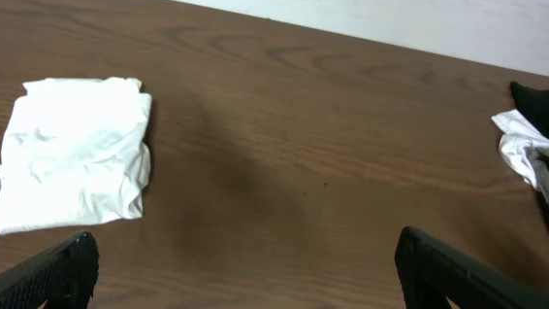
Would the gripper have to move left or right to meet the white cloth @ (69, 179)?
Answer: Left!
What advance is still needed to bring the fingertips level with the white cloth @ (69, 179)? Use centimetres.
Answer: 21.8 centimetres or so.
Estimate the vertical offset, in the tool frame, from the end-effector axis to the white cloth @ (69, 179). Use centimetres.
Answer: Move 12.5 centimetres down.
